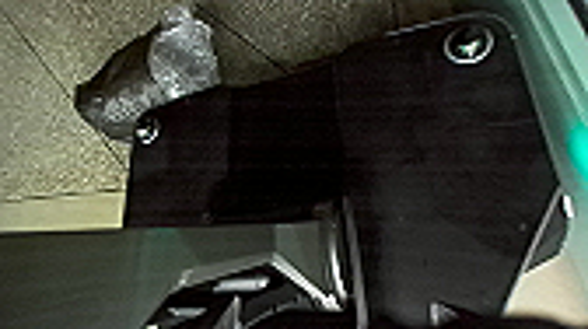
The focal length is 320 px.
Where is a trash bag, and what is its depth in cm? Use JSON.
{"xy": [162, 68], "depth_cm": 70.7}
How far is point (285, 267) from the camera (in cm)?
28.4
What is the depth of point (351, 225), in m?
0.385
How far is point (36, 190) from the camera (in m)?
1.142
